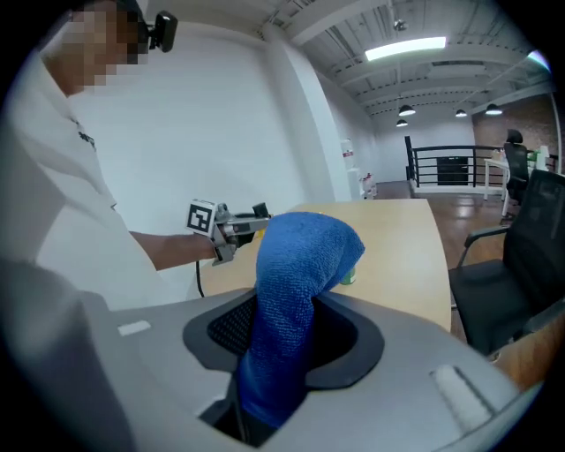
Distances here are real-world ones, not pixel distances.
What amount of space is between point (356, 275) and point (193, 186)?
840 millimetres

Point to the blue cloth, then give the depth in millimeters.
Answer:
[295,282], 86 millimeters

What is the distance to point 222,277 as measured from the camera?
57.4 cm

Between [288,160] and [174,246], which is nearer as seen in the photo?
[174,246]

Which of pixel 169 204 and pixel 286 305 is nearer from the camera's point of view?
pixel 286 305

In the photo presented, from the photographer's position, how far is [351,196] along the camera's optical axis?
6.195 feet

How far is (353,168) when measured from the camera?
71.00 inches

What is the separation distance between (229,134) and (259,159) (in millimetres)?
272

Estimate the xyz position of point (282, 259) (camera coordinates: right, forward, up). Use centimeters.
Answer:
(-0.2, 9.4, -2.5)

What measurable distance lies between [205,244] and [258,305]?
0.255 m

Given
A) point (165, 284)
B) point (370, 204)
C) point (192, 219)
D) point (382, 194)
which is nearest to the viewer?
point (192, 219)

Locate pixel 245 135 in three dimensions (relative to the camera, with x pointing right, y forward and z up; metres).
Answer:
(-0.277, 0.840, 0.640)

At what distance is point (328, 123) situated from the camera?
123.5cm

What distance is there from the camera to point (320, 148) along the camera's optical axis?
1158 millimetres

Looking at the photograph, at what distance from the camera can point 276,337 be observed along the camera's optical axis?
8.4cm

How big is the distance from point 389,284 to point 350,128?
3360 millimetres

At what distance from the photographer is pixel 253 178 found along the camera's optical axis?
35.94 inches

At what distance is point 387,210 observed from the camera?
630 millimetres
